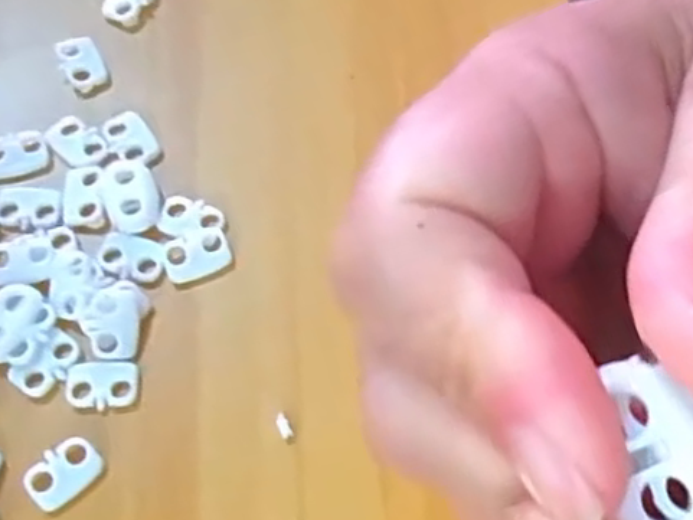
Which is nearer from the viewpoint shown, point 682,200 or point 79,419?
point 682,200

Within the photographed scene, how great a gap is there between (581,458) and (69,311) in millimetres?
189

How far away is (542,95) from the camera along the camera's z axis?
0.396ft

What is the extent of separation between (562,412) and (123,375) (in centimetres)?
17.4

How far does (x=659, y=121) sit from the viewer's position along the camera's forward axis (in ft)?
0.425

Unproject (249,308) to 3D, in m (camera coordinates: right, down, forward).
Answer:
(-0.026, 0.013, 0.259)

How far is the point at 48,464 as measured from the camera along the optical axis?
0.237m

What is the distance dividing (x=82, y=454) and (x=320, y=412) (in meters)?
0.061

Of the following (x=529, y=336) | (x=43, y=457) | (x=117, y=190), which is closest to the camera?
(x=529, y=336)

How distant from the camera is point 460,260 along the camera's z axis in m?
0.105

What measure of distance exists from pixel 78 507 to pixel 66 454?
1.4cm

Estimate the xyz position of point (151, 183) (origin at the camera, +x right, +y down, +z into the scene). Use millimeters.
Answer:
(-55, -22, 272)

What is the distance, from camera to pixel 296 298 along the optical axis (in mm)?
258

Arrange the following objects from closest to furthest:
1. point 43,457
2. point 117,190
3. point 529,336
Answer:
1. point 529,336
2. point 43,457
3. point 117,190

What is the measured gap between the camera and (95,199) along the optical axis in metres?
0.272

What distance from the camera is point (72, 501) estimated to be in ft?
0.771

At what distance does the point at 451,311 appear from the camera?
0.104m

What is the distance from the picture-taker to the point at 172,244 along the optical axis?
0.264 m

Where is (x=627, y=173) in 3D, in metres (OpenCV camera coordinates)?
(0.039, -0.012, 0.129)

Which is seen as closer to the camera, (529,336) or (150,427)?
(529,336)

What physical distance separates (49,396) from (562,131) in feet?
0.568

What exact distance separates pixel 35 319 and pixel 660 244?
0.188m

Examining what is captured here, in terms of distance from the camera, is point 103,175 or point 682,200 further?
point 103,175
